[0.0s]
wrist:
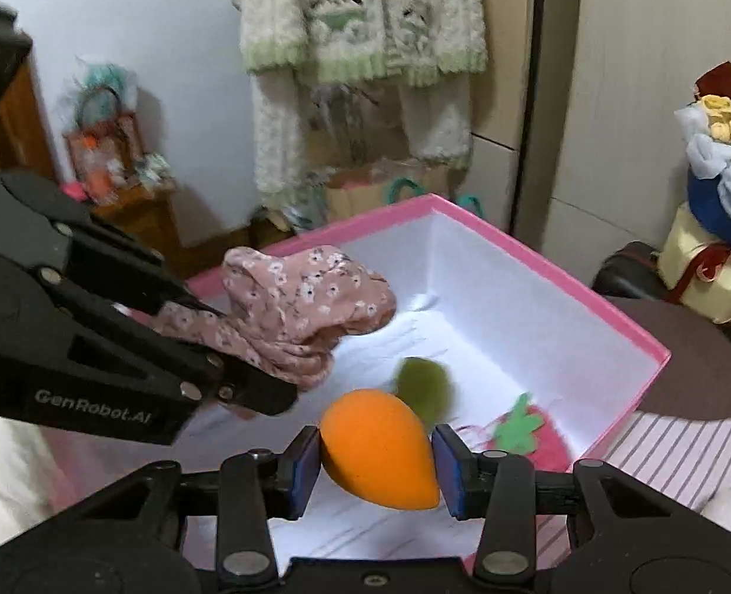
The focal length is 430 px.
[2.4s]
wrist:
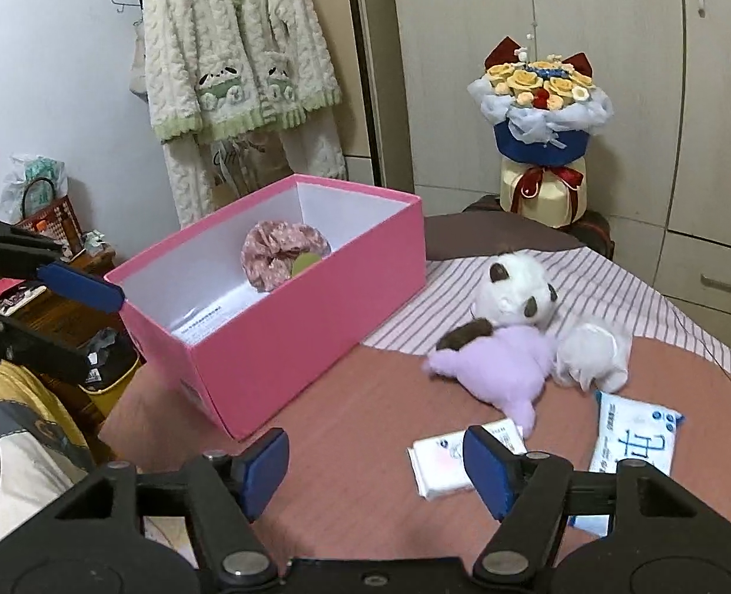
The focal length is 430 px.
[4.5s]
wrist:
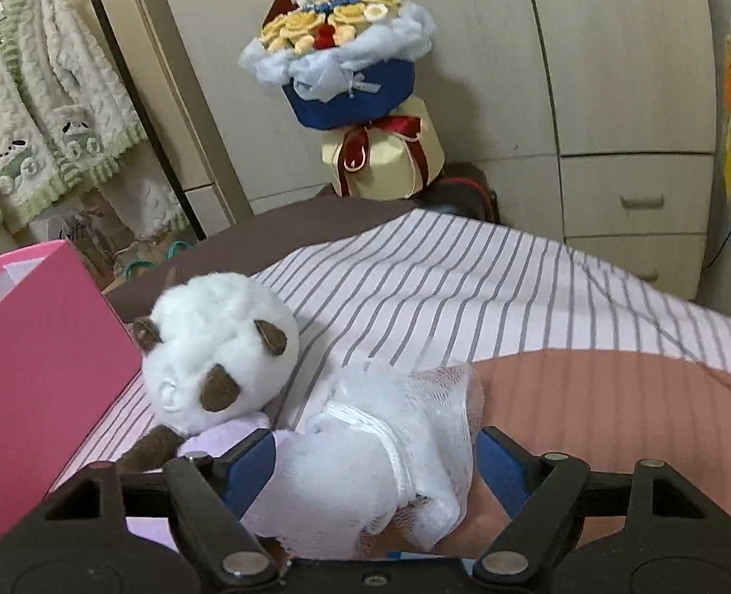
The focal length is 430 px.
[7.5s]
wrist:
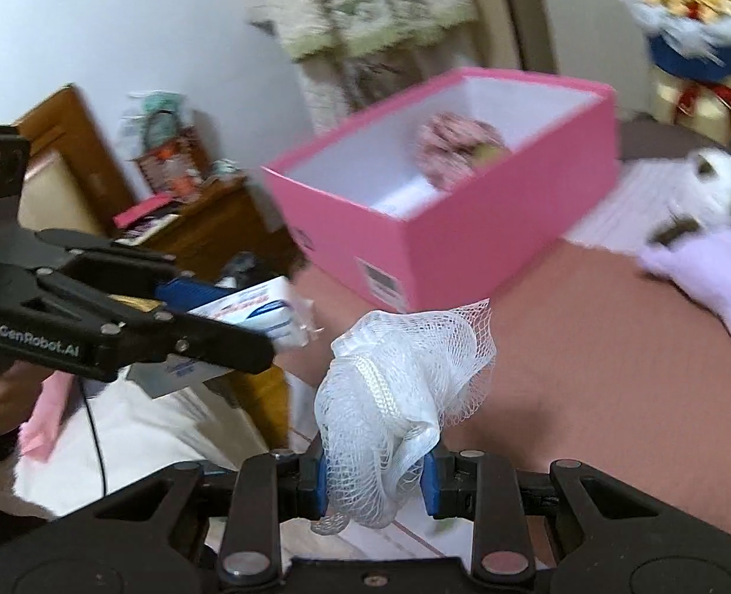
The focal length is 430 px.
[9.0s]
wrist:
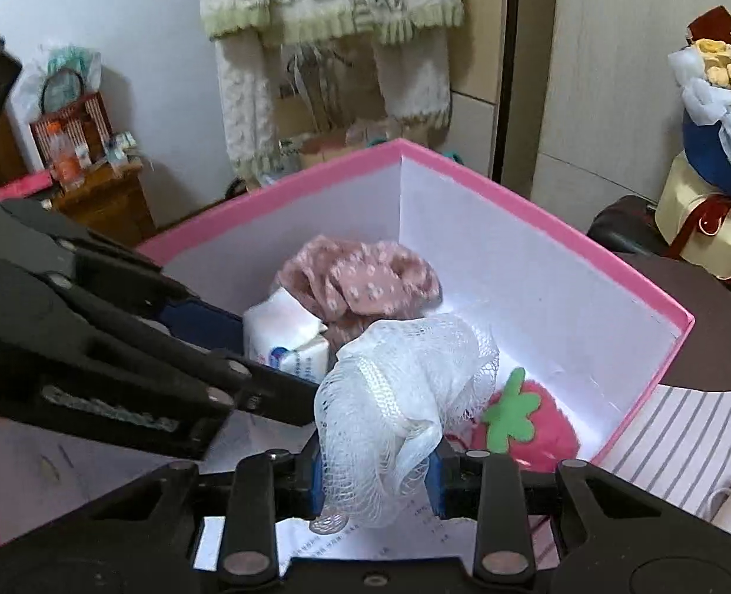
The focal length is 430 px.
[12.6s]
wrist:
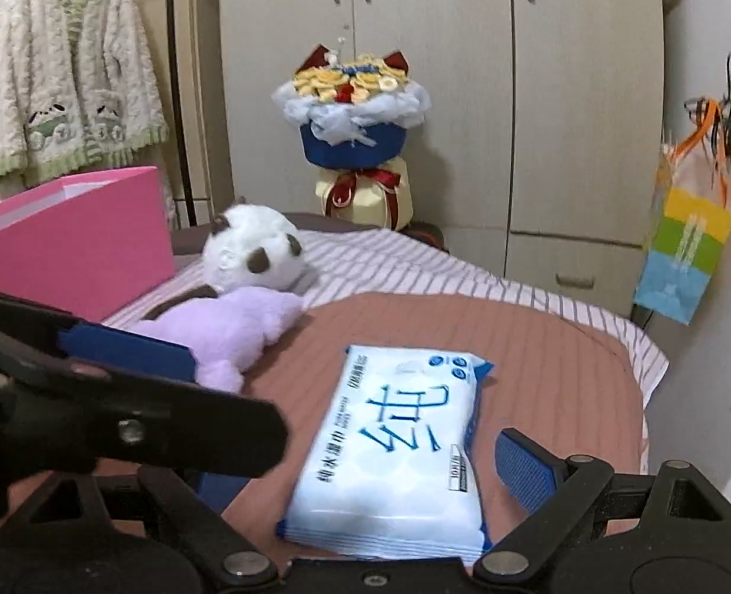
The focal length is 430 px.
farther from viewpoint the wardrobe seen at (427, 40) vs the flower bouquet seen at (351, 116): wardrobe
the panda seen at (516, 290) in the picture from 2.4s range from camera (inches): 15.1
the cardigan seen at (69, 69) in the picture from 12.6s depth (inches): 33.4
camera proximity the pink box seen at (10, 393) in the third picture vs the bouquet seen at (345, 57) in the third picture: pink box
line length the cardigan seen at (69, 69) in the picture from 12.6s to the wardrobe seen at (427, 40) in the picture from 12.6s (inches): 35.8
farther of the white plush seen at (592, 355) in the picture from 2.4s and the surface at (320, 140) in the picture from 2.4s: surface at (320, 140) in the picture from 2.4s
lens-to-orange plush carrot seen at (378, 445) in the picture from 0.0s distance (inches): 4.9
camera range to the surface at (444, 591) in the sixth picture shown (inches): 1.9
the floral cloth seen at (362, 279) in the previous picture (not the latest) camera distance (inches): 9.8
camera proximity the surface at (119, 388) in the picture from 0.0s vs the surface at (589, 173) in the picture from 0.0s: surface at (119, 388) in the picture from 0.0s
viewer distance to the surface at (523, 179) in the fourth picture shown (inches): 11.9
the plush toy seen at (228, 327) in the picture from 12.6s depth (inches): 9.8
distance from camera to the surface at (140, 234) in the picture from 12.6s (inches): 14.1
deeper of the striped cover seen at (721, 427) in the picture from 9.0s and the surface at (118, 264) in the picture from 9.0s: striped cover seen at (721, 427) in the picture from 9.0s
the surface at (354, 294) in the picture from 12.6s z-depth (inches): 13.7
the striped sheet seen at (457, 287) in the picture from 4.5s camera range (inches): 10.8
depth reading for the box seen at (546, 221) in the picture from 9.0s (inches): 8.2
